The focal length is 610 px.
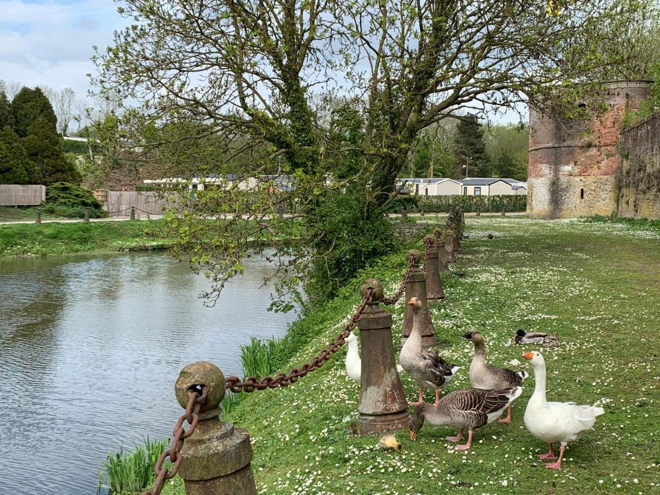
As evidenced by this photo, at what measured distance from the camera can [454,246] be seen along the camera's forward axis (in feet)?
65.7

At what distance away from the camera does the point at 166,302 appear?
870 inches

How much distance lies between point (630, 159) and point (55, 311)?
109ft

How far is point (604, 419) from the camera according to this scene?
574 cm

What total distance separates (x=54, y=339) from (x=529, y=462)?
15.3m

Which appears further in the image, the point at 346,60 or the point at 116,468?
the point at 346,60

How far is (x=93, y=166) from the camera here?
14.2 meters

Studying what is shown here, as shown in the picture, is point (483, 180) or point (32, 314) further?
point (483, 180)

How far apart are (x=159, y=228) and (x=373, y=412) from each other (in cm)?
843

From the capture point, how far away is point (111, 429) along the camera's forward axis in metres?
11.0

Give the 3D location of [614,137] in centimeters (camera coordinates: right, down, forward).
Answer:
(2061, -799, 4409)

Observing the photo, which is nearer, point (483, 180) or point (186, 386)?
point (186, 386)

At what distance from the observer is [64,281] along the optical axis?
2638cm

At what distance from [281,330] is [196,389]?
15.0 m

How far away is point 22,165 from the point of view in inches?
1890

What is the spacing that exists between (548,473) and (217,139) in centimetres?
1355

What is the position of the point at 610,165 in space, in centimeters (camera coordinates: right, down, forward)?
(2069, -606, 4488)

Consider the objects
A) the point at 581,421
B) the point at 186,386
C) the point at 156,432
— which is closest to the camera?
the point at 186,386

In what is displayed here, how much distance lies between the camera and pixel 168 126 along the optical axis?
48.5 feet

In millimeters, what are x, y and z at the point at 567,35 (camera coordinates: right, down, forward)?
(6327, -5653, 16234)

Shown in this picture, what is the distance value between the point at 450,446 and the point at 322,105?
45.8ft

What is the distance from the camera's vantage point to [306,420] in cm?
674

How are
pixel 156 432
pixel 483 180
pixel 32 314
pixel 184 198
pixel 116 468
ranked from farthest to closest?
pixel 483 180
pixel 32 314
pixel 184 198
pixel 156 432
pixel 116 468
